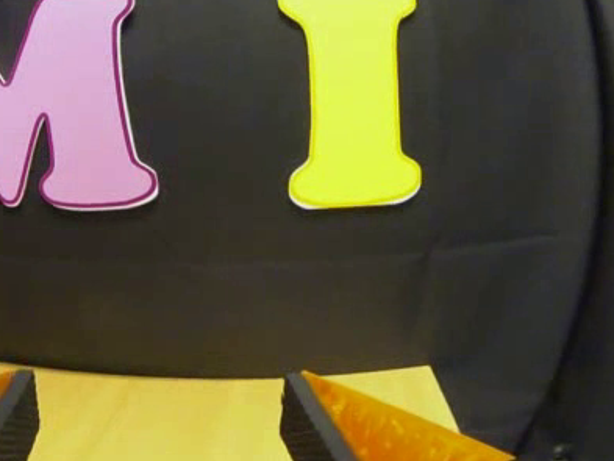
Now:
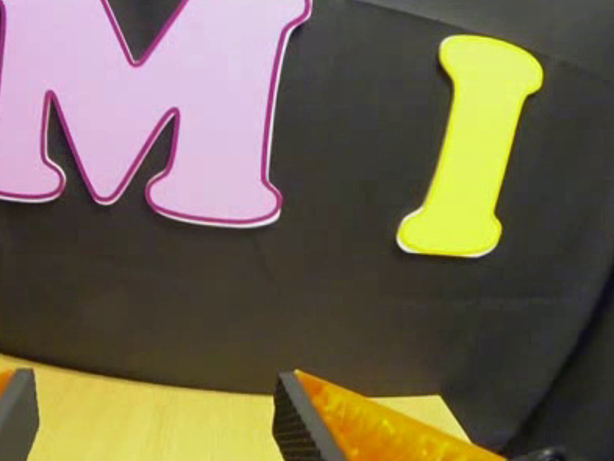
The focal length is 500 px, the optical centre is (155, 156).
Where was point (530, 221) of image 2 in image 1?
[455, 153]
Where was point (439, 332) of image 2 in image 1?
[390, 291]
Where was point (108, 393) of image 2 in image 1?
[79, 384]
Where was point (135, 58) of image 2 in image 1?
[5, 79]
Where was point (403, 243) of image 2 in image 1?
[300, 200]
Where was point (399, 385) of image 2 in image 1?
[375, 358]
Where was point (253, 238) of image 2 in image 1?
[145, 217]
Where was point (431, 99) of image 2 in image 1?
[288, 49]
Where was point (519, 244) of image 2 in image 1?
[451, 181]
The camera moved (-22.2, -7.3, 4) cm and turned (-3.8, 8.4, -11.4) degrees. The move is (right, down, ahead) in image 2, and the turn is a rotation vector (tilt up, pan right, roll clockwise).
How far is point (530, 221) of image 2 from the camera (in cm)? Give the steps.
Same point in image 1: (455, 153)
Lens distortion: too large to triangulate
Depth ~ 52.8 cm
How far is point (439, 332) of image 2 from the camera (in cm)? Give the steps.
Same point in image 1: (390, 291)
Lens distortion: too large to triangulate
Depth ~ 57.2 cm
